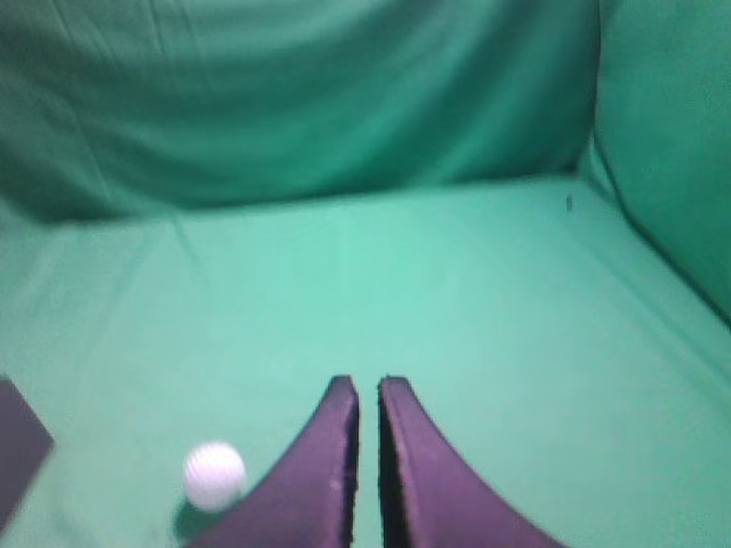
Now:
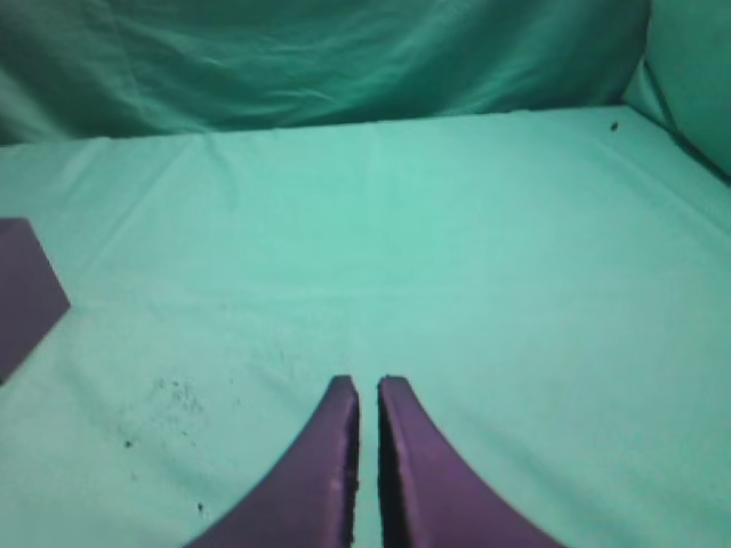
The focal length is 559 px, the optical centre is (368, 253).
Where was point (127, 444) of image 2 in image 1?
out of view
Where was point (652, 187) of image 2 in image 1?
[608, 274]
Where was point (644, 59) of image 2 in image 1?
[594, 132]
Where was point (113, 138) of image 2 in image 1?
[82, 226]
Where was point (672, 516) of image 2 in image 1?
out of view
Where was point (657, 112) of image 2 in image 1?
[607, 187]
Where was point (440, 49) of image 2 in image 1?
[401, 132]
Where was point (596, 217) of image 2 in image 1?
[558, 311]
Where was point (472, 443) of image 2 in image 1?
out of view
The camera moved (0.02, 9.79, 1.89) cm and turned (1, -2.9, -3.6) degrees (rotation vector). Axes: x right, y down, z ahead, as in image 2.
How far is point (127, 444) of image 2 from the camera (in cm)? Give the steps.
Same point in image 1: out of view, so can't triangulate
Depth by eye ≈ 31.6 cm
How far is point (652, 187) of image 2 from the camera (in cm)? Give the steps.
Same point in image 1: (608, 274)
Lens distortion: small
Corrected for the turn = (608, 274) rotated by (-1, 2.9, 3.6) degrees = (640, 301)
Disparity in y = 301 − 187 = 114 px
Pixels from centre = 301 − 253 = 48 px
Depth = (focal length × move down − pixels from centre × move ahead) / disparity = (559 × 9.79 − 48 × 1.89) / 114 = (5472.61 − 90.72) / 114 = 5381.89 / 114 = 47.2 cm
